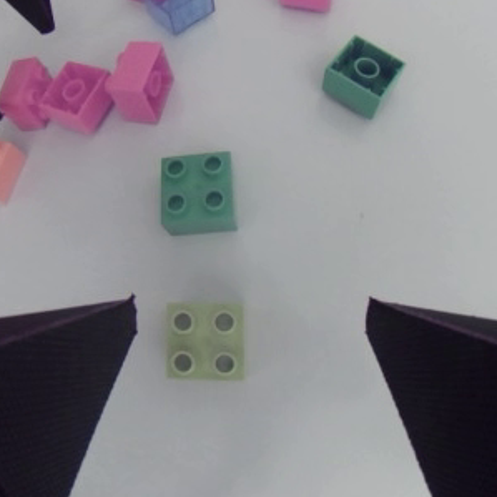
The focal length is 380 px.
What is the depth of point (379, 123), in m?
0.188
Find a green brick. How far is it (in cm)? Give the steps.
Pixel: (200, 193)
Edge pixels: (159, 197), (232, 190)
Apparent size = √((232 − 159)² + (197 − 190)²) = 73 px
Physical size ≈ 3.1 cm
Depth = focal length × physical size / apparent size = 380 × 3.1 / 73 = 16.1 cm
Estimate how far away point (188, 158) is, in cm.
16.4
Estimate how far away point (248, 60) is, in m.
0.203
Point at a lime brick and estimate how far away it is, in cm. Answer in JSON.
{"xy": [206, 339], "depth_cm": 13.9}
